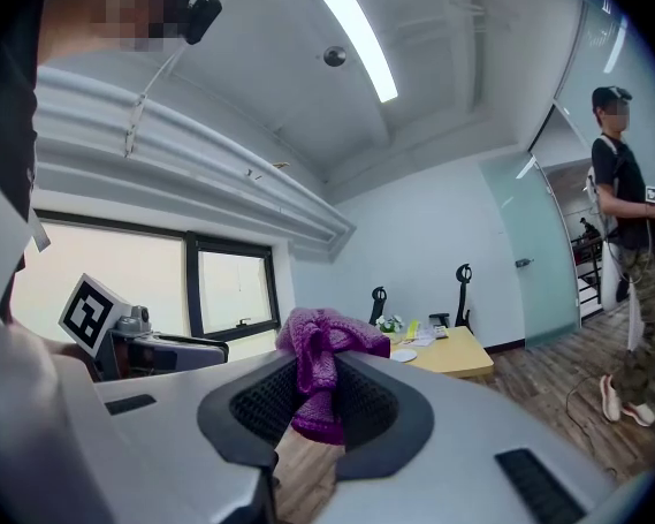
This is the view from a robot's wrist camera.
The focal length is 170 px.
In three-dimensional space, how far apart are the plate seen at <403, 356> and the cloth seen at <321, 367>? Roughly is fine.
926 millimetres.
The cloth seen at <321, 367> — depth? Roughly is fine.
87 millimetres.
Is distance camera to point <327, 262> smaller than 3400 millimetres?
Yes.
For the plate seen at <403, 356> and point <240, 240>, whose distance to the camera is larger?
Point <240, 240>.
